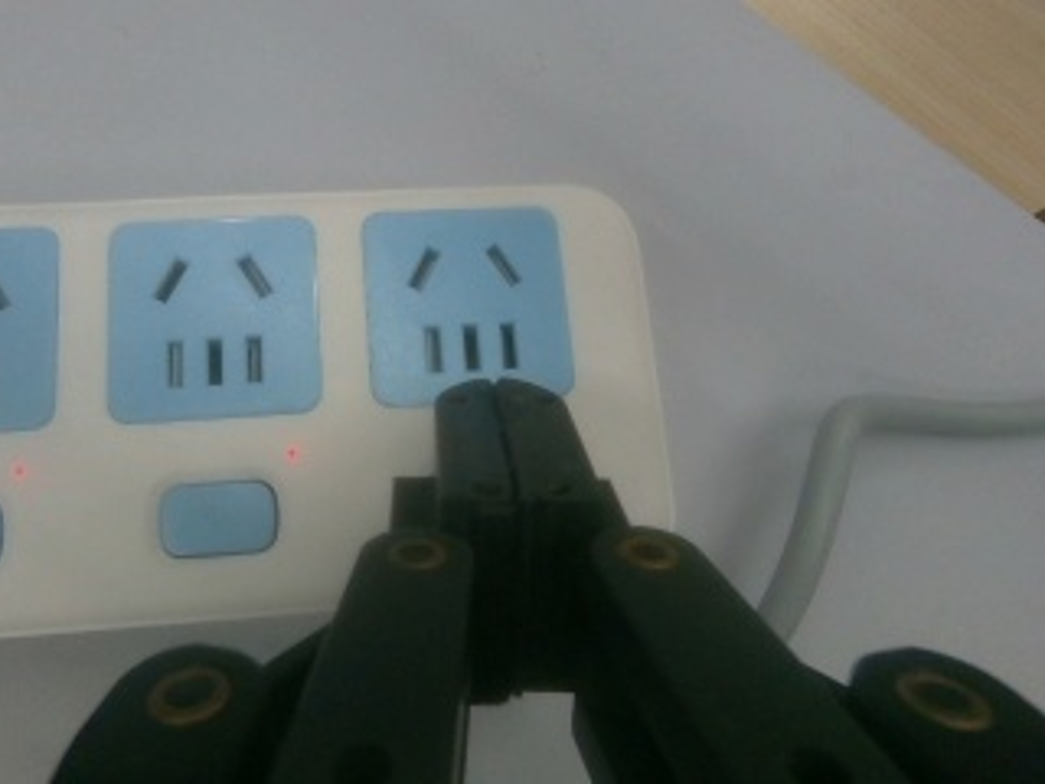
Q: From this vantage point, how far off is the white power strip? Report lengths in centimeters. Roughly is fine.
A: 12
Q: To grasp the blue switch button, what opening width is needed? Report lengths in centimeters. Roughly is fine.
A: 1
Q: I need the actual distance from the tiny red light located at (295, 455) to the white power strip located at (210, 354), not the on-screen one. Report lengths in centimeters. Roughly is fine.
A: 2
